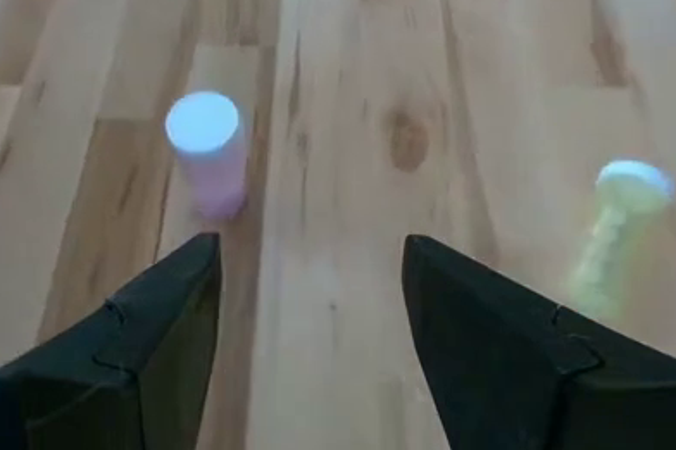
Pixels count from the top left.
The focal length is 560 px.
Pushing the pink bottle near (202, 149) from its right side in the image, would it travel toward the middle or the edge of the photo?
the edge

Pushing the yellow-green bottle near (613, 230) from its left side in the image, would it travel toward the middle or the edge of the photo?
the edge

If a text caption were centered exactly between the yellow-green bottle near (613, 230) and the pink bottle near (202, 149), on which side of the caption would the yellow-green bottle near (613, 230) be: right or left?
right

